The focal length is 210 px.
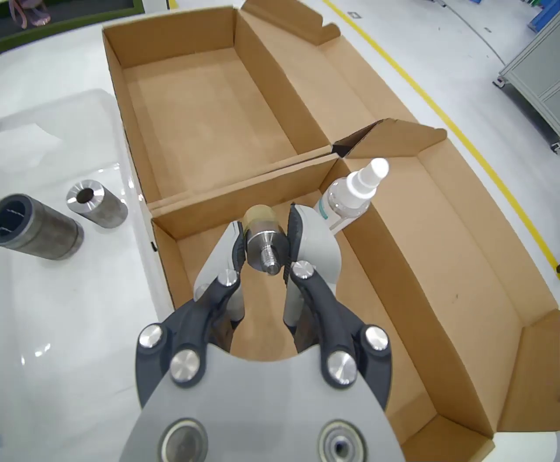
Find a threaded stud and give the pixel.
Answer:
(262,248)

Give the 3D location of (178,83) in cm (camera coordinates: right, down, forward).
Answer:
(-15.4, -23.3, 33.8)

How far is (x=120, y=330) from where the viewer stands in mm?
218

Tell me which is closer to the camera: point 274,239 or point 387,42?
point 274,239

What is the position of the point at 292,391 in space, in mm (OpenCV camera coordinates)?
(5, 43, 53)

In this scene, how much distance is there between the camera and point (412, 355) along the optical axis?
0.754 ft

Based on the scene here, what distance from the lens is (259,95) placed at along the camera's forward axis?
1.141 feet

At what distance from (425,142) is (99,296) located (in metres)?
0.495

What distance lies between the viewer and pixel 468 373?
0.572ft

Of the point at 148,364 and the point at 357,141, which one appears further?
the point at 357,141

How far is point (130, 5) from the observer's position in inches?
26.59

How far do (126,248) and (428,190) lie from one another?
1.399ft

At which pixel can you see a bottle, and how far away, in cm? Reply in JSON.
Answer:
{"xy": [350, 202], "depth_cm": 17.4}

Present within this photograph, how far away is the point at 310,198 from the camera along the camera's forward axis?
0.293 metres

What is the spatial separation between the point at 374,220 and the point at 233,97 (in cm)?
29.3

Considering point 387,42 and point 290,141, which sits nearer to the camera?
point 290,141

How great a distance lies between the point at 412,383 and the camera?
22.6cm

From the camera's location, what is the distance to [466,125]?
4.842 ft

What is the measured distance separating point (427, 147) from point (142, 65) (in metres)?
0.509
